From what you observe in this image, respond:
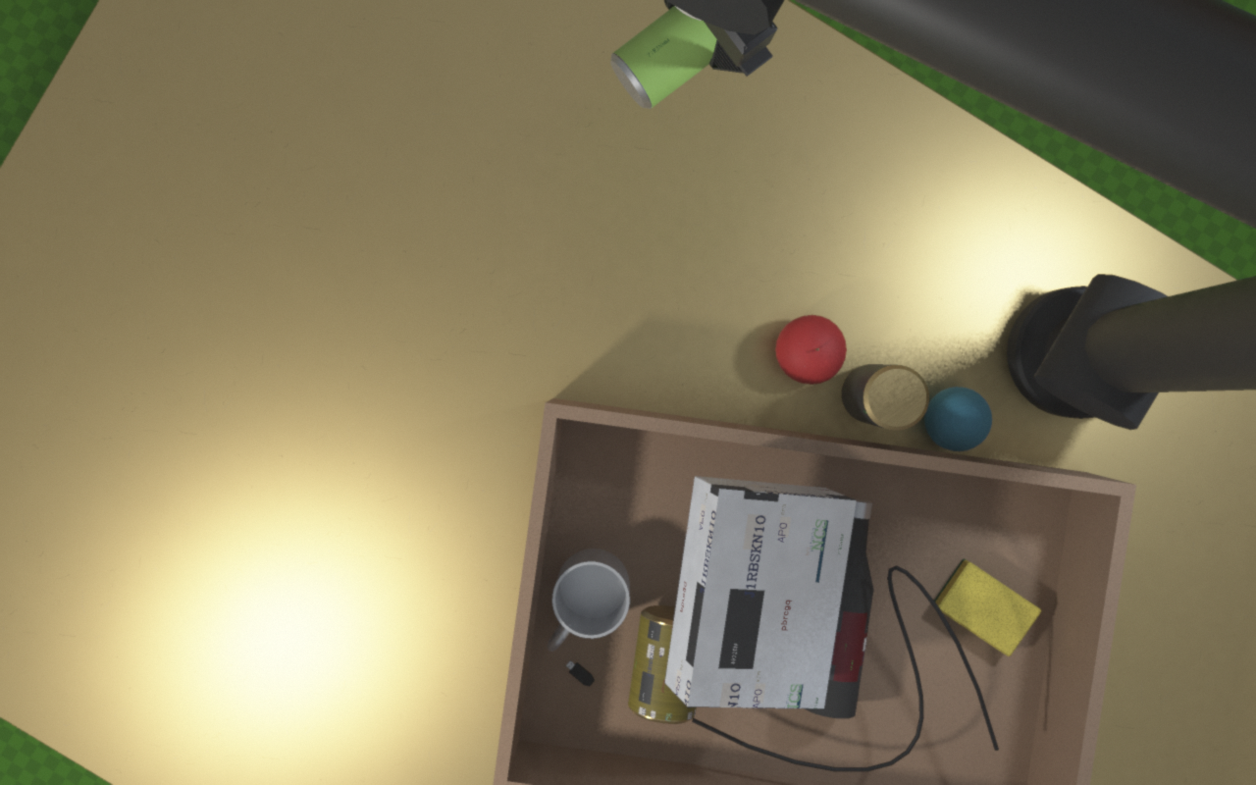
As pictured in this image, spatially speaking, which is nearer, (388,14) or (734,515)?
(734,515)

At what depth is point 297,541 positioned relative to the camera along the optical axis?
1.205m

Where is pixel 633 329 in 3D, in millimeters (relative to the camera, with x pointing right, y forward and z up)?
(6, 1197, 70)

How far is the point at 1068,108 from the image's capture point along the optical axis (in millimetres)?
526

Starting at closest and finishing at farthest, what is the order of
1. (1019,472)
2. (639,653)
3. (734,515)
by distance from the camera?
(734,515), (1019,472), (639,653)

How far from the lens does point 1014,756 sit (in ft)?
3.969

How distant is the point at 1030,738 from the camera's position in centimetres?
120.9

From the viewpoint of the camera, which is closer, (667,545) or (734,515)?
(734,515)

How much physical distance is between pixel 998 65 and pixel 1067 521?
2.622 ft

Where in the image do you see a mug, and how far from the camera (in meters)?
(590,596), 1.200 meters

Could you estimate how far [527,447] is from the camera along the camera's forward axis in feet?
3.943

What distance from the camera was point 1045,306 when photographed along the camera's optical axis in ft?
3.809

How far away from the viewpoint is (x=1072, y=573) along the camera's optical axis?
1.168m

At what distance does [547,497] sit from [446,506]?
0.510 ft

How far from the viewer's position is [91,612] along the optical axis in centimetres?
120.8

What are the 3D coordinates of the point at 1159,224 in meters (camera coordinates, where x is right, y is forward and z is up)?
(0.902, 1.827, 0.286)

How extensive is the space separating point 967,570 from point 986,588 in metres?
0.029

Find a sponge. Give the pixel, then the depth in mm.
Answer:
(986, 607), 1179 mm

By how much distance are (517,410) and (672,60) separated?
1.572ft
